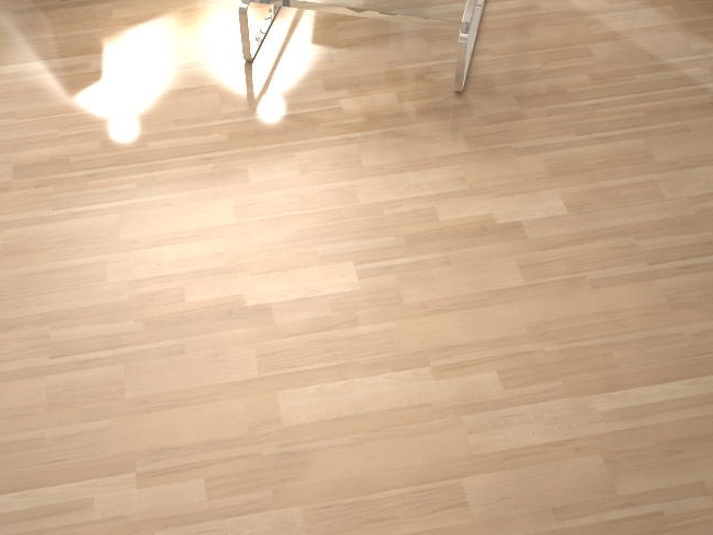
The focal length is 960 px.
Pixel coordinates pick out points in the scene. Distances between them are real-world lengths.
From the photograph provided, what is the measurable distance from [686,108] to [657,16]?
456 mm

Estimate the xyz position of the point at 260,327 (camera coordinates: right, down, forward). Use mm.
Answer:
(-235, 142, 2351)

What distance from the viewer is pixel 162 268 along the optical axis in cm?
247

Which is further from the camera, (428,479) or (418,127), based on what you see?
(418,127)

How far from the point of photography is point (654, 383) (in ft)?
7.43

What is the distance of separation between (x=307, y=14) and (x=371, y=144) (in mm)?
671

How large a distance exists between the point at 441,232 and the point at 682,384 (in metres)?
0.69

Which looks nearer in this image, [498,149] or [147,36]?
[498,149]

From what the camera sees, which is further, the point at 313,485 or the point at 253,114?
the point at 253,114

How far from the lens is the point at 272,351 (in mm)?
2309

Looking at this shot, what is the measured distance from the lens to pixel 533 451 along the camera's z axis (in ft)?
7.07

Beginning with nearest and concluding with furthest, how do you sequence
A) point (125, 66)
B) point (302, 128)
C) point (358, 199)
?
point (358, 199) < point (302, 128) < point (125, 66)

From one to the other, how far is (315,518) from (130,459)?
1.39 feet

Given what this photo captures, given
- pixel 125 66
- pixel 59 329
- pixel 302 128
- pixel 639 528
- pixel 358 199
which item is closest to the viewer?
pixel 639 528

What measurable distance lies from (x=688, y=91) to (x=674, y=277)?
74cm

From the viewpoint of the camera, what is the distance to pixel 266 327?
2.35 meters

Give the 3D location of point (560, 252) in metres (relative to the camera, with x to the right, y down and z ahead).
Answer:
(0.52, -0.04, 2.51)

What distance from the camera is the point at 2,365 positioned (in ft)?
7.47

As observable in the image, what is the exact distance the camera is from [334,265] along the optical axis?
2474 millimetres

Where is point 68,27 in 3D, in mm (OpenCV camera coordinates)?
(-974, -806, 3114)

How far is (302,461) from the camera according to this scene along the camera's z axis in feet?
7.00

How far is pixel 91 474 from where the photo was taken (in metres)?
2.11

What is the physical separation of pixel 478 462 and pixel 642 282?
2.19 ft
